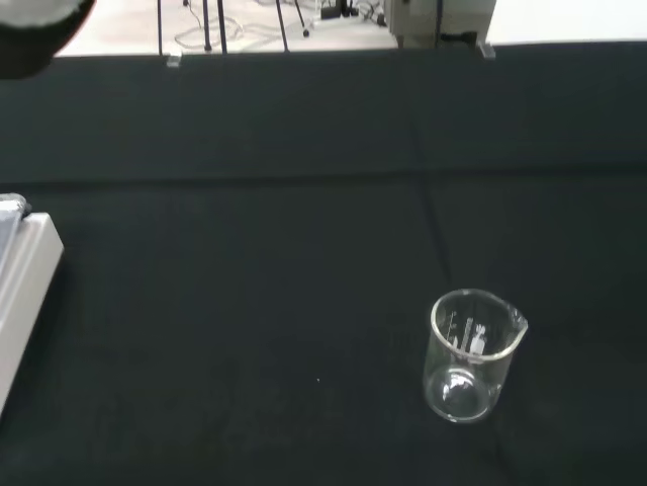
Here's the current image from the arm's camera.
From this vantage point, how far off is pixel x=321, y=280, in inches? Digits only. 24.7
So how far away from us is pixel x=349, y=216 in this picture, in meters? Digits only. 0.702
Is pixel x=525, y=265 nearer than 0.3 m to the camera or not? no
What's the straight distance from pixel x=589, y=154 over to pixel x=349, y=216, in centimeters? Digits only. 33.2
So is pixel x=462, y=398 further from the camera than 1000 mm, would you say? no
